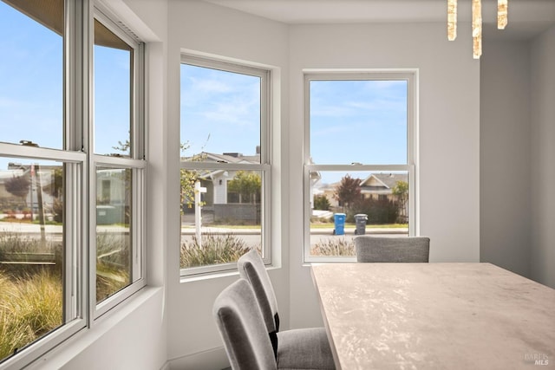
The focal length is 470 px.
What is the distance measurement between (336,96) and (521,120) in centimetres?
173

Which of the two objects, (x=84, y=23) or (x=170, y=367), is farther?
(x=170, y=367)

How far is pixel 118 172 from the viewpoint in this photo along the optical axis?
8.61 feet

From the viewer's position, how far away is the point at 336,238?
3922 mm

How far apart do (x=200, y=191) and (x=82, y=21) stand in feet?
5.12

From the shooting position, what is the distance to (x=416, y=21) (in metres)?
3.74

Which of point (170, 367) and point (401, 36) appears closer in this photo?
point (170, 367)

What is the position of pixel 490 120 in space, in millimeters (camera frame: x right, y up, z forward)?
(1919, 578, 4195)

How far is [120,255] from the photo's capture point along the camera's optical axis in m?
2.65

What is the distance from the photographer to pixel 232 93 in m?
3.58

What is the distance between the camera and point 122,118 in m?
2.71

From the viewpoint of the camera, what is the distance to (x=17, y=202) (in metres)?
1.65

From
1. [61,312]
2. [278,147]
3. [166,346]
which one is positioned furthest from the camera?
[278,147]

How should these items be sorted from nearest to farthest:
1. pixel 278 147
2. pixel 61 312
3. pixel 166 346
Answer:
pixel 61 312, pixel 166 346, pixel 278 147

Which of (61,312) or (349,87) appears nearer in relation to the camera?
(61,312)

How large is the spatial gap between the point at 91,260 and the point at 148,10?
148 centimetres

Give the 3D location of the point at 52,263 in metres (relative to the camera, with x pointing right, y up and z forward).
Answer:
(-0.91, -0.32, 1.87)

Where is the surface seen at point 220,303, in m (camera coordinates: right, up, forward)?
(-0.15, -0.32, 1.23)

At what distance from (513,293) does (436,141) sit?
1.92 m

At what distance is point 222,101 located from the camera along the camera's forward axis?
352 cm

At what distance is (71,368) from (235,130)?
218cm

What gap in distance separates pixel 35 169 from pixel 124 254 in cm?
107

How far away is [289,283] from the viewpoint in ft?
12.4
